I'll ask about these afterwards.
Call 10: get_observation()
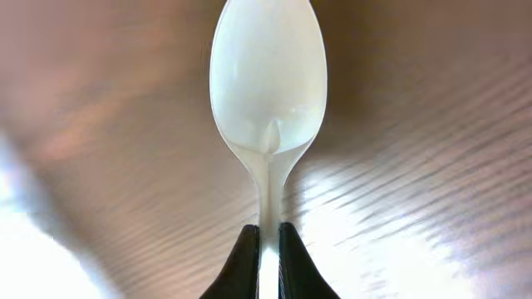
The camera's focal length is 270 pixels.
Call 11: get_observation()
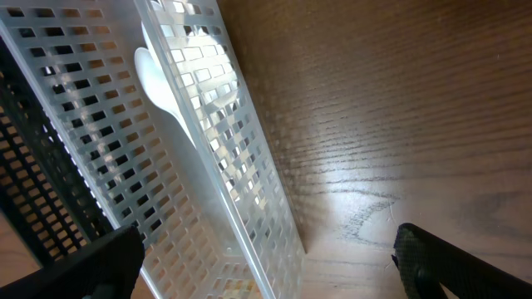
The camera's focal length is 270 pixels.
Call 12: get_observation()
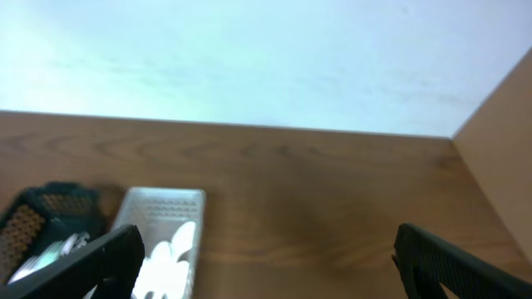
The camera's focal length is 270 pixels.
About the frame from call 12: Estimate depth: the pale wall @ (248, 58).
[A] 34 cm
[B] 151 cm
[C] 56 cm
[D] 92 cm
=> C
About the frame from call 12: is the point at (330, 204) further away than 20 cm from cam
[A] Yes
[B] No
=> A
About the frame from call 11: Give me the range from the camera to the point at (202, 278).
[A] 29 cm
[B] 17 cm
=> A
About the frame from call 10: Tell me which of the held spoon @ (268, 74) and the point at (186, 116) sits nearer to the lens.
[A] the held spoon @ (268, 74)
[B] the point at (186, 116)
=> A
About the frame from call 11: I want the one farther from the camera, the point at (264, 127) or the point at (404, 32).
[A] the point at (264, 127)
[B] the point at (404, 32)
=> A
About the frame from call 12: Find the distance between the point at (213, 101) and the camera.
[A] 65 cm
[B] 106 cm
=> A
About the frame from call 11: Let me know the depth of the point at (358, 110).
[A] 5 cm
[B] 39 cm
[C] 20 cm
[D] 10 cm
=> C
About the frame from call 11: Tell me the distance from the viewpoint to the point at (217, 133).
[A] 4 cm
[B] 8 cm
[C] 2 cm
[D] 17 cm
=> D
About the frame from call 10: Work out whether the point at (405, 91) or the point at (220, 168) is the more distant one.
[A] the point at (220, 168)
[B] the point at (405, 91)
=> A
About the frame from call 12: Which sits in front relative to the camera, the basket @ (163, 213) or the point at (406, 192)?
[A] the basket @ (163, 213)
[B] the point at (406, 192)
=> A
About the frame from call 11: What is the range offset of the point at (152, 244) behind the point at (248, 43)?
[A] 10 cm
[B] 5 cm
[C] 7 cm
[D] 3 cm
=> D
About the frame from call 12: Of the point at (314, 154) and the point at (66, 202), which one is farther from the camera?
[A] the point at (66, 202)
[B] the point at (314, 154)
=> B
